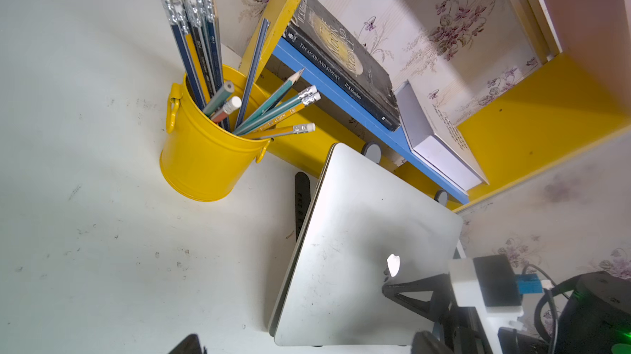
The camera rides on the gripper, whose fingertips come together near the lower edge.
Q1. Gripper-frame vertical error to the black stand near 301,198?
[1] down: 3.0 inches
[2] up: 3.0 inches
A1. [1] down: 3.0 inches

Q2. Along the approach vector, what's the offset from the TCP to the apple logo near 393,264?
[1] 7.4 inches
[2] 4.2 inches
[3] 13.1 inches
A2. [1] 7.4 inches

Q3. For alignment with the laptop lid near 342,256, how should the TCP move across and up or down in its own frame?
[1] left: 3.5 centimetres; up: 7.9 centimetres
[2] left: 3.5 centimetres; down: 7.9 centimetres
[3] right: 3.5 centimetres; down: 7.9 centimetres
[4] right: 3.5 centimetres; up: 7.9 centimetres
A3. [3] right: 3.5 centimetres; down: 7.9 centimetres

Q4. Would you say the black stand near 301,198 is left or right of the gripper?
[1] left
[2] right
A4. [1] left

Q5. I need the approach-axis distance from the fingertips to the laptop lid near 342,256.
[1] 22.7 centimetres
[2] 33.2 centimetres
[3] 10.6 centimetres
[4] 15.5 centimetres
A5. [4] 15.5 centimetres

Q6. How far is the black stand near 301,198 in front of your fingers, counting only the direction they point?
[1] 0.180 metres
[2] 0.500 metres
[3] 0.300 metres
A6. [3] 0.300 metres

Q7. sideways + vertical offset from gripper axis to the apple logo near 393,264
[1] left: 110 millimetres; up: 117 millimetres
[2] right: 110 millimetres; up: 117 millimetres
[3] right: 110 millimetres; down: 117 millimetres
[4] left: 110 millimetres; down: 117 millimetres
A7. [3] right: 110 millimetres; down: 117 millimetres

